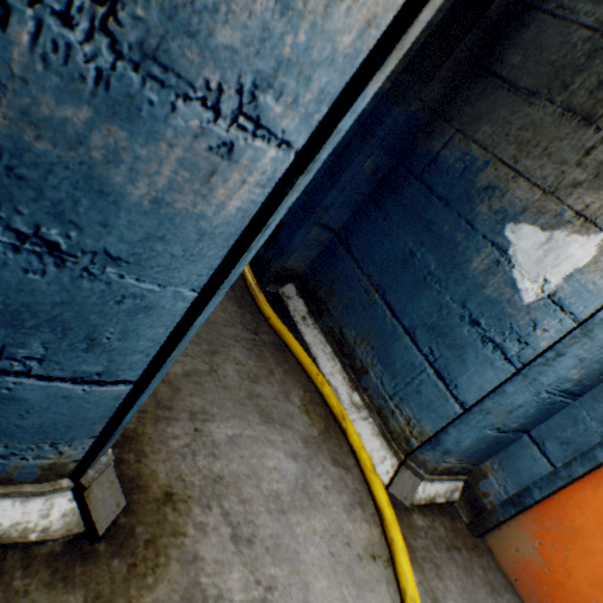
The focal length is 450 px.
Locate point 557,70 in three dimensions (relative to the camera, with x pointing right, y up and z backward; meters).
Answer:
(1.28, 1.16, -2.46)

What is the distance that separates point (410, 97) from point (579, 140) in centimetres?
93

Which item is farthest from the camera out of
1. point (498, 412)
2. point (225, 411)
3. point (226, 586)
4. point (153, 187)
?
point (498, 412)

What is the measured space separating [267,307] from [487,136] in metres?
1.64

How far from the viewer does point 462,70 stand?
281 centimetres

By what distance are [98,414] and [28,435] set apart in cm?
16

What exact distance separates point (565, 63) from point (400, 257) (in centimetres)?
124

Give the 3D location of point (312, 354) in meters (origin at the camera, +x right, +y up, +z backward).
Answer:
(0.06, -0.37, -3.05)

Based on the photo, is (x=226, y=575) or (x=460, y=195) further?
(x=460, y=195)

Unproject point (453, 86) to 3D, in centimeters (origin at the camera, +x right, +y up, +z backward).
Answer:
(90, 129, -286)

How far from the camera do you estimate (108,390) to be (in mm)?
1013

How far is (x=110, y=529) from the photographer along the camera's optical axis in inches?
53.4

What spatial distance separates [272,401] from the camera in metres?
2.42

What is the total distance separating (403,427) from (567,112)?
179 centimetres

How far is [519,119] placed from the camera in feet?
8.34

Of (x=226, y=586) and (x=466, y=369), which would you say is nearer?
(x=226, y=586)

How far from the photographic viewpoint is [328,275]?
128 inches

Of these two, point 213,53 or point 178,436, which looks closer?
point 213,53

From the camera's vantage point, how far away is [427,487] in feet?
8.43

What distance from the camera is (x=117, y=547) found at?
52.3 inches

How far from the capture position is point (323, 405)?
272 cm

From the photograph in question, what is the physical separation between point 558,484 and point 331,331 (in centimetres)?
152

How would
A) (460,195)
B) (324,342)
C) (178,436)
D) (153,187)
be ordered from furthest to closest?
(324,342)
(460,195)
(178,436)
(153,187)
